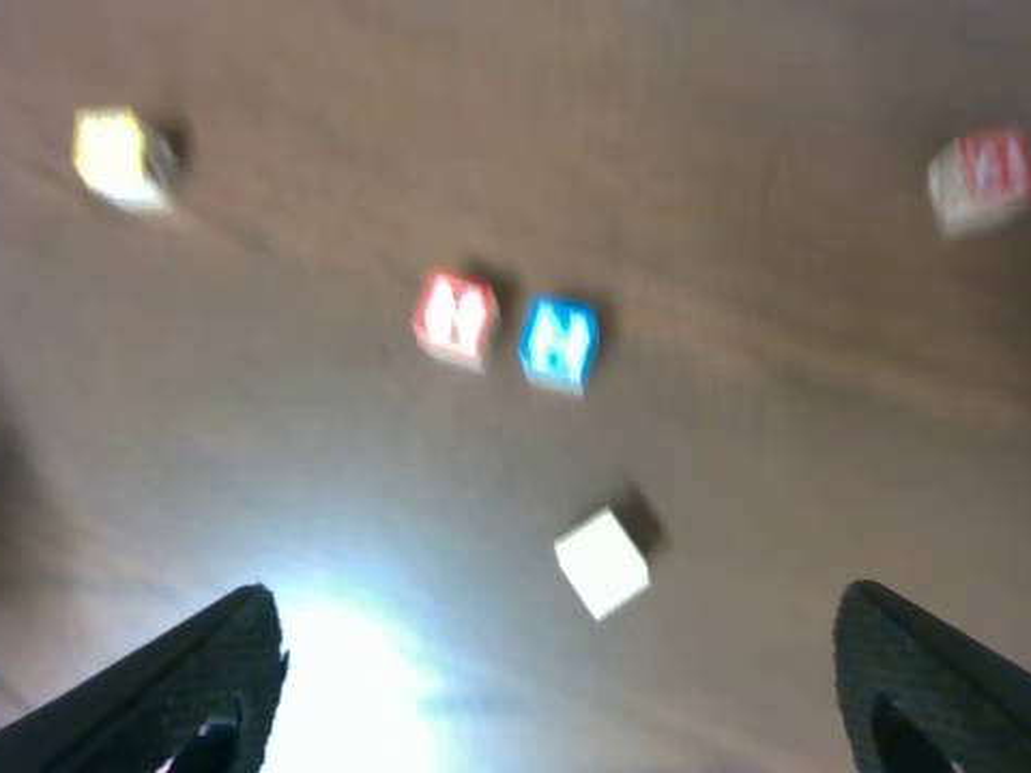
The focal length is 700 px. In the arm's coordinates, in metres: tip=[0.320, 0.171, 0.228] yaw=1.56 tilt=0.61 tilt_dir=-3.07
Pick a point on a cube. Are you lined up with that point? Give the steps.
Cube: pixel (980, 174)
Going straight down, the gripper lands at: (577, 550)
Error right in the image: about 0.184 m
Error up in the image: about 0.169 m
Image right, in the arm's axes = (cos(yaw), sin(yaw)) = (cos(1.56), sin(1.56)) = (0.011, 1.000)
Image up, in the arm's axes = (-sin(yaw), cos(yaw)) = (-1.000, 0.011)
Move = error right * image right + error up * image up = 0.184 * (0.011, 1.000) + 0.169 * (-1.000, 0.011) = (-0.167, 0.186) m
New position = tip + move = (0.320, 0.171) + (-0.167, 0.186) = (0.153, 0.357) m
Distance to move = sqrt((-0.167)^2 + 0.186^2) = 0.250 m
Lined up (within 0.02 m)? 0.250 >= 0.02, so no
